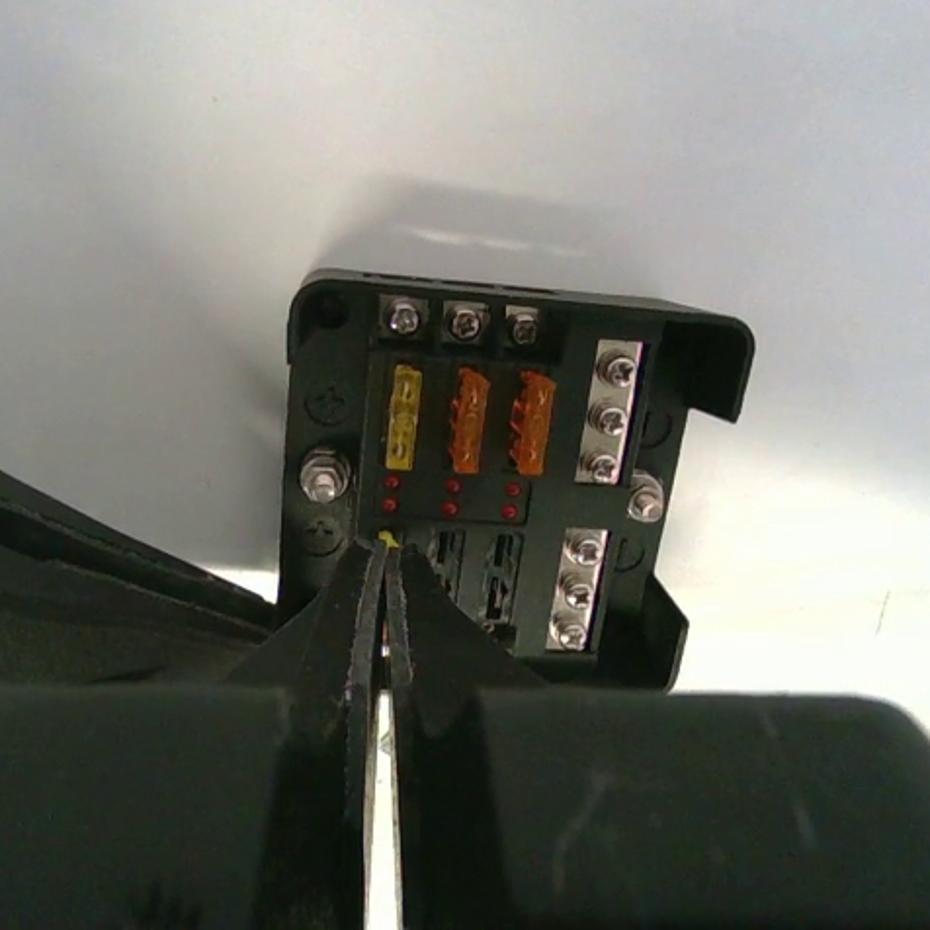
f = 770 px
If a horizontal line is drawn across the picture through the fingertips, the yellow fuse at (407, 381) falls above it.
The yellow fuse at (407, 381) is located 1.4 inches from the end effector's fingertips.
